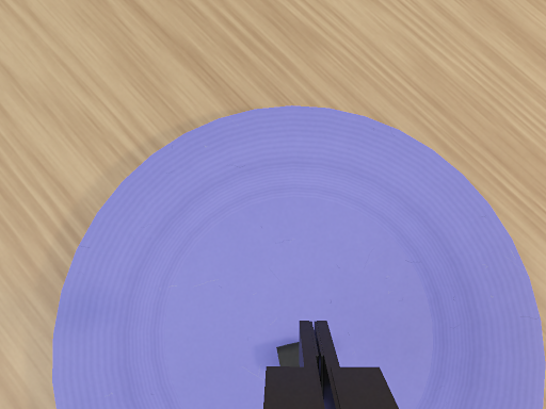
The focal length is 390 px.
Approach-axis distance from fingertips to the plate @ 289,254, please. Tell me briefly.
Roughly 9.2 centimeters.
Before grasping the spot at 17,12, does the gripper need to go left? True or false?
true
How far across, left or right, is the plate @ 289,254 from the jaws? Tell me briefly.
Probably 0.7 centimeters left.
